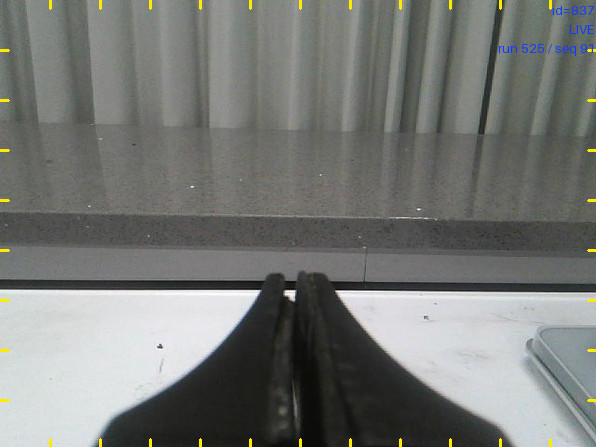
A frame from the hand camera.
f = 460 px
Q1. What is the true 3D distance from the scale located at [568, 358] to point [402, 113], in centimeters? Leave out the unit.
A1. 85.9

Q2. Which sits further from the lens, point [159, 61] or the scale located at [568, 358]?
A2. point [159, 61]

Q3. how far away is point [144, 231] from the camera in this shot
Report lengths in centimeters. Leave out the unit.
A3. 52.8

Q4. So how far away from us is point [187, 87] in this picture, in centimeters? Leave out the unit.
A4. 110.0

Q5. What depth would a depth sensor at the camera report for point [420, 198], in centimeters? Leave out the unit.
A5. 60.6

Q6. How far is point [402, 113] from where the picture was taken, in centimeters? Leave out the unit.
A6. 116.2

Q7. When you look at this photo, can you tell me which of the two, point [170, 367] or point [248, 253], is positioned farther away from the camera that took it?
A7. point [248, 253]

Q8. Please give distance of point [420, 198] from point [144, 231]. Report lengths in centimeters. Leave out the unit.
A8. 35.0

